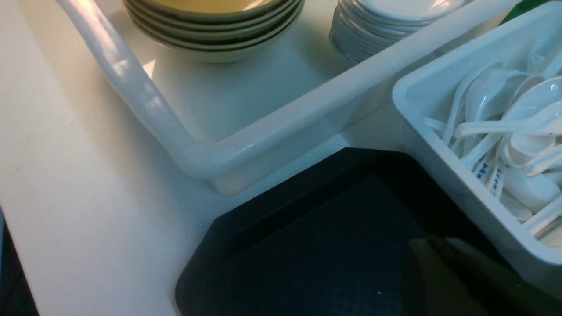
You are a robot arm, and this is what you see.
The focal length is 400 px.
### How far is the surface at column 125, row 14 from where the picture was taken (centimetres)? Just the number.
59.3

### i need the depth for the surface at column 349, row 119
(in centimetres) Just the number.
48.1

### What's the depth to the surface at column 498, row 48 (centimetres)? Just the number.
47.5

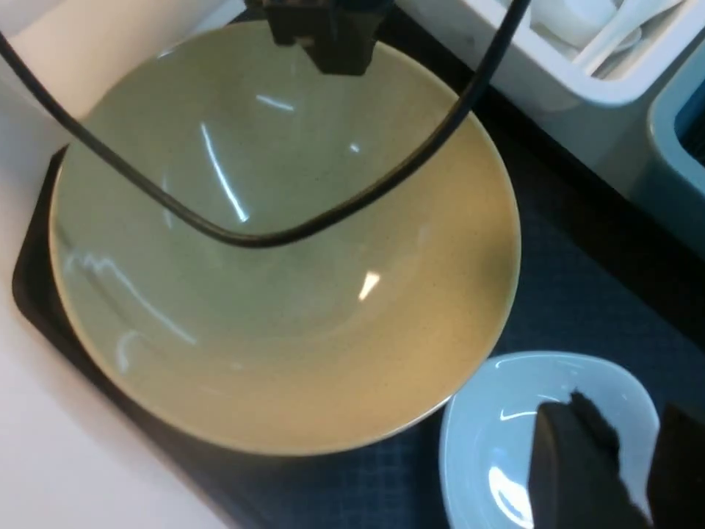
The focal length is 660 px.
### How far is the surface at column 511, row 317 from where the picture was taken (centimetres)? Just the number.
41.6

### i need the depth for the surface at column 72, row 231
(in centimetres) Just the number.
33.7

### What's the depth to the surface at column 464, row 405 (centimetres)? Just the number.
36.6

